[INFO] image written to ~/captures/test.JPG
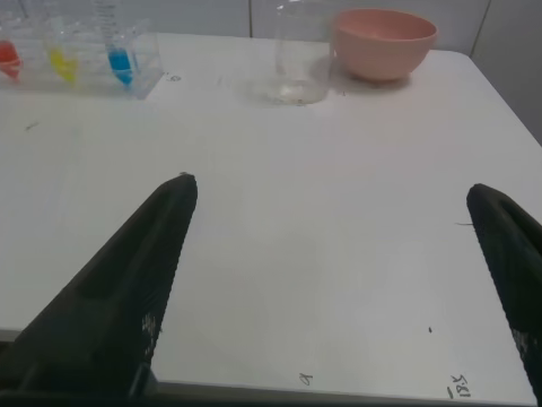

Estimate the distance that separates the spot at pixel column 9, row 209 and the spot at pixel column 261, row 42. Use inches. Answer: ~18.7 inches
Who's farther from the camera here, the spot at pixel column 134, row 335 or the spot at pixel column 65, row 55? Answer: The spot at pixel column 65, row 55
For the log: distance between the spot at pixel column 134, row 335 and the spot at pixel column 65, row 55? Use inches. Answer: ~19.2 inches
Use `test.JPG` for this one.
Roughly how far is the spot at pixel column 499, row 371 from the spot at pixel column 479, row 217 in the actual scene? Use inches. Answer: ~6.5 inches
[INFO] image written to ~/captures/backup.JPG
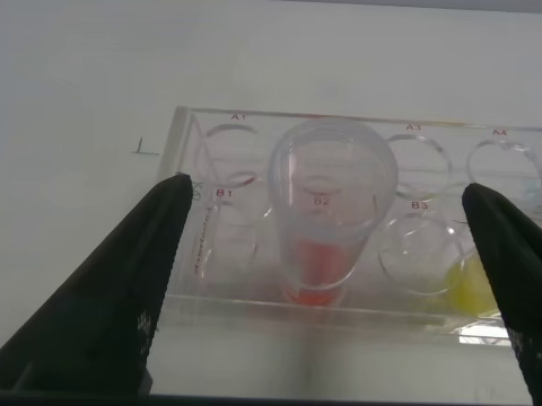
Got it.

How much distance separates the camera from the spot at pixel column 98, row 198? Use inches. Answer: ~8.7 inches
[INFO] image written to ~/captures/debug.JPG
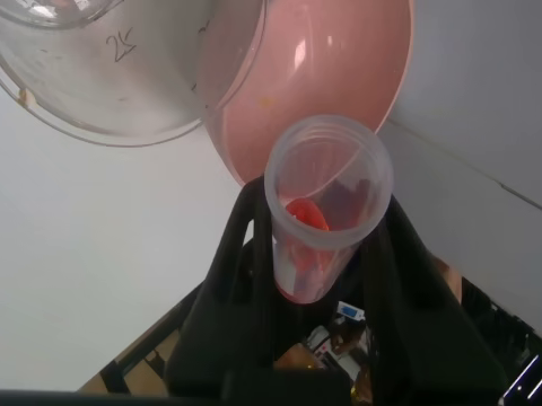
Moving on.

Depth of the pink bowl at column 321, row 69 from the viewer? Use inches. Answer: ~10.7 inches
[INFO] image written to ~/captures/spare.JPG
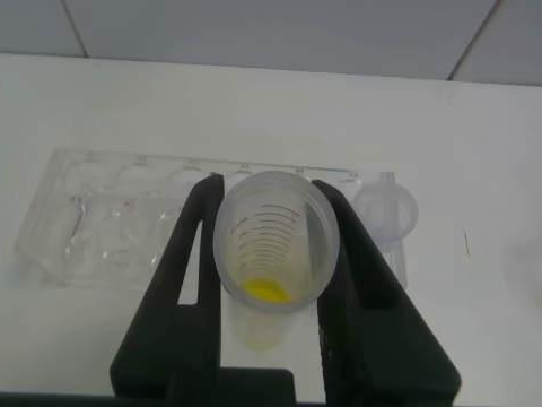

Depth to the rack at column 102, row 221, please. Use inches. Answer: ~11.6 inches
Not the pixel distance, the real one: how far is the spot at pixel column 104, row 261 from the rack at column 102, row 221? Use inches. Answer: ~1.5 inches
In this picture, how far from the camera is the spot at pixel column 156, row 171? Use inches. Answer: ~12.8 inches
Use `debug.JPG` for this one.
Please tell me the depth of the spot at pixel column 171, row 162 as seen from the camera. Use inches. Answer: ~10.5 inches
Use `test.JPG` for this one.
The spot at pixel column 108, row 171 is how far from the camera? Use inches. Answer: ~14.5 inches
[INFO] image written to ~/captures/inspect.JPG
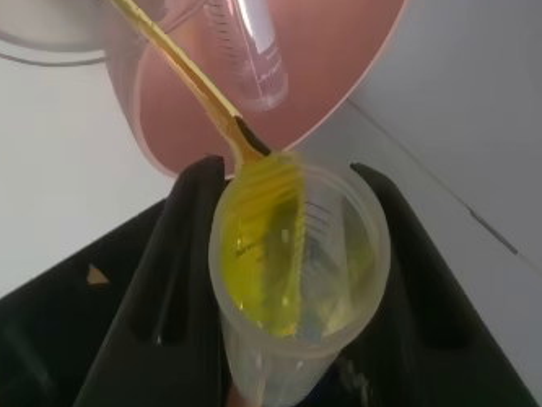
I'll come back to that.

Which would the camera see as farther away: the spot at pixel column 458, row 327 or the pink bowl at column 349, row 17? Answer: The pink bowl at column 349, row 17
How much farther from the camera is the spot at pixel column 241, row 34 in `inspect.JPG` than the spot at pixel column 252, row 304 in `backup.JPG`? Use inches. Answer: 2.3 inches
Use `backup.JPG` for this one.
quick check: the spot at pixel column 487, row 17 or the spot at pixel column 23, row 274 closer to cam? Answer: The spot at pixel column 23, row 274
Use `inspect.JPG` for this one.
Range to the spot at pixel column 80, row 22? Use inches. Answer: ~9.1 inches
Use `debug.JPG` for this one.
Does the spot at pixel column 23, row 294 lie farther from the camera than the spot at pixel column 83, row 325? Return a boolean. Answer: False
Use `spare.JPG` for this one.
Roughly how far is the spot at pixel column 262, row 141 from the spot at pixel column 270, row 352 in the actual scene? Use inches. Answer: ~7.5 inches
